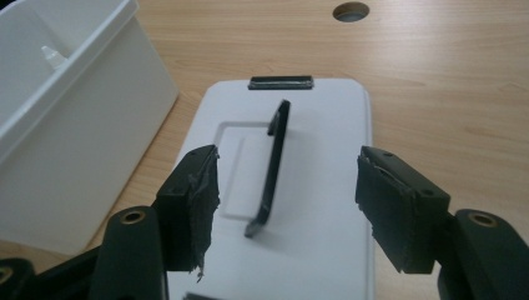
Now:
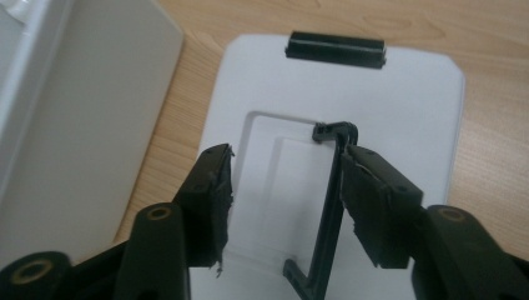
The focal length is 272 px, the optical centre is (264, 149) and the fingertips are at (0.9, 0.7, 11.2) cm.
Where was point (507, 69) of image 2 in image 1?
[396, 92]
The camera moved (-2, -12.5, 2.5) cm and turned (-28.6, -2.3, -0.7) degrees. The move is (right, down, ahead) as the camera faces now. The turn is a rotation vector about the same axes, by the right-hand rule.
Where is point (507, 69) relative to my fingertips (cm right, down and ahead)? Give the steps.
Same point in image 1: (396, 92)
Lens distortion: small
Corrected for the turn = (396, 92) rotated by (28.6, 2.3, 0.7) degrees = (453, -84)
Shift in y = -84 - 69 = -153 px
Pixels from centre = -84 - 149 = -233 px
Depth = (focal length * move down - pixels from centre * move ahead) / shift = (272 * (-12.5) - (-233) * 2.5) / (-153) = (-3400 - (-582.5)) / (-153) = -2817.5 / (-153) = 18.4 cm
Right of the camera ≈ 16.6 cm
Down from the camera ≈ -5.5 cm
From the fingertips = (right, down, depth) - fingertips = (16.6, -5.5, 18.4) - (0.9, 0.7, 11.2) = (15.7, -6.2, 7.2) cm
Between the fingers? no
